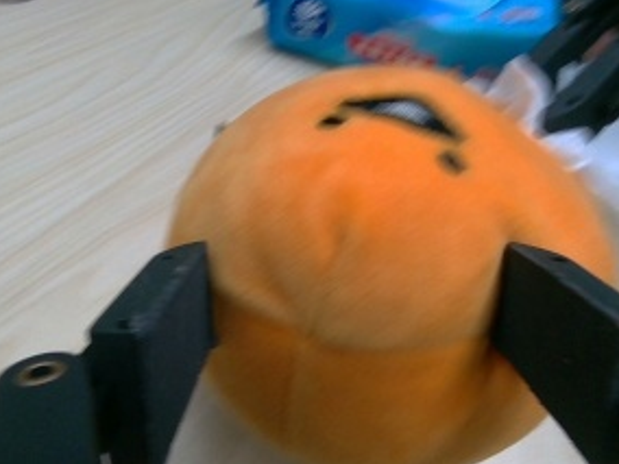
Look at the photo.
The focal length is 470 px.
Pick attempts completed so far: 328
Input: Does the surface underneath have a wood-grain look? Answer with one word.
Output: Yes
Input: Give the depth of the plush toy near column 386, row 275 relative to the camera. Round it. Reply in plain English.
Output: The camera is 8 cm from the plush toy near column 386, row 275.
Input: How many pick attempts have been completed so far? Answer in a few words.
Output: 328 pick attempts
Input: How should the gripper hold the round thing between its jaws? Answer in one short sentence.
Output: Squeeze it gently from both sides, since it looks soft.
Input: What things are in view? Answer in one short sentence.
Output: An orange plush toy, a blue package, something white, black gripper jaws and a light wood-grain surface are in view.
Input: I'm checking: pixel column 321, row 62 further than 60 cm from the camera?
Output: no
